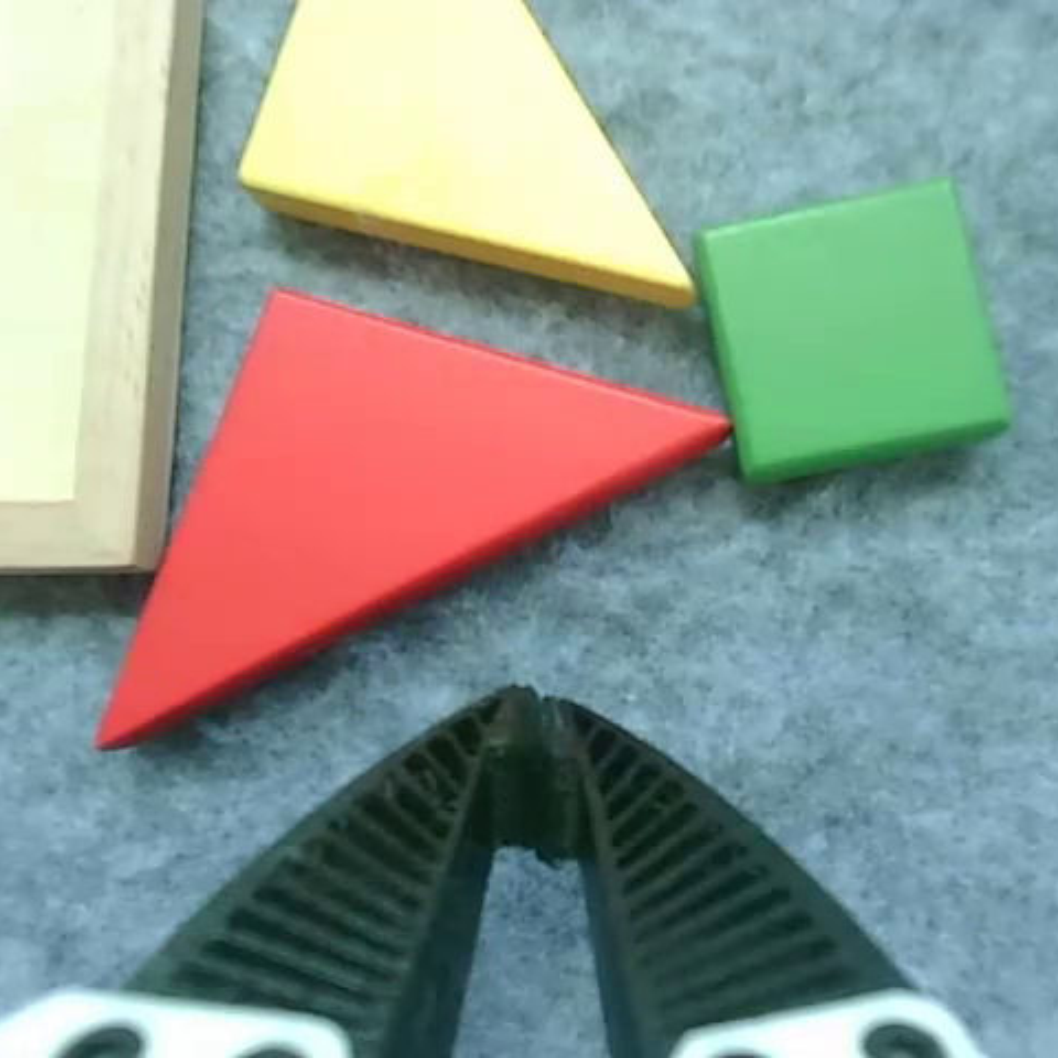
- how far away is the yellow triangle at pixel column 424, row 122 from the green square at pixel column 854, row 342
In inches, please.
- My estimate is 2.6 in.
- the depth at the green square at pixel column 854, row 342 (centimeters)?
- 12.8 cm.
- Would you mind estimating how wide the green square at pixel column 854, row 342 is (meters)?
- Best guess: 0.034 m.
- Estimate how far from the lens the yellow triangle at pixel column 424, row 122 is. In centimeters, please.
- I'd say 13.7 cm.
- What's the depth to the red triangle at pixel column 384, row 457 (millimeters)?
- 131 mm.
